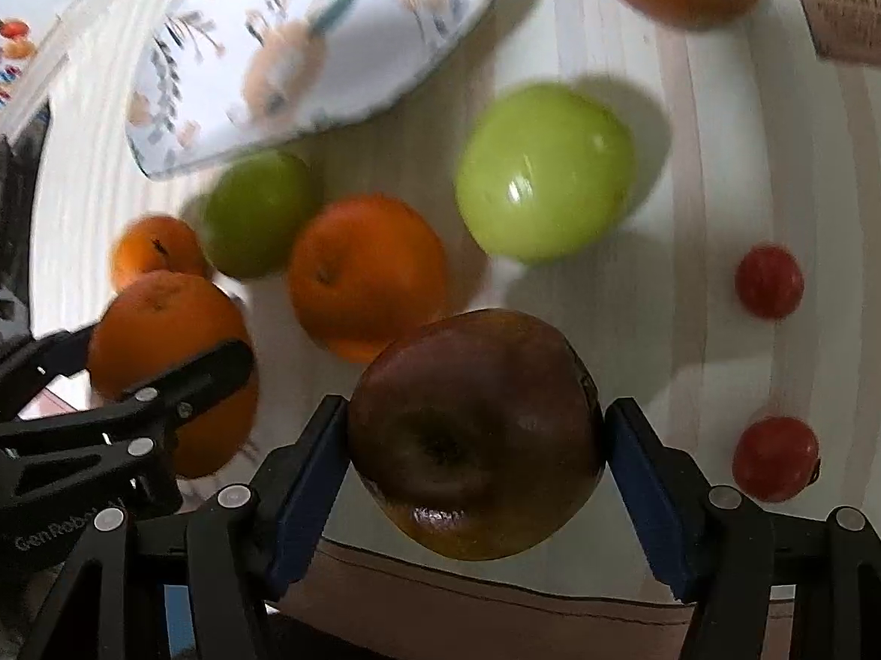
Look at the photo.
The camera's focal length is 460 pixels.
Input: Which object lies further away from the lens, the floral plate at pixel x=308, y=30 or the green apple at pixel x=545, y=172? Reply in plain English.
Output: Of the pair the floral plate at pixel x=308, y=30 and the green apple at pixel x=545, y=172, the one farther out is the floral plate.
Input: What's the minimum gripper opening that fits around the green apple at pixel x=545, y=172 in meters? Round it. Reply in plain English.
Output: For the green apple at pixel x=545, y=172, the width is 0.05 m.
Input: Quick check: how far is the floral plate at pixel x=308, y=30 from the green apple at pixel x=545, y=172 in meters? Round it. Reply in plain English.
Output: The actual distance between the floral plate at pixel x=308, y=30 and the green apple at pixel x=545, y=172 is close to 0.17 m.
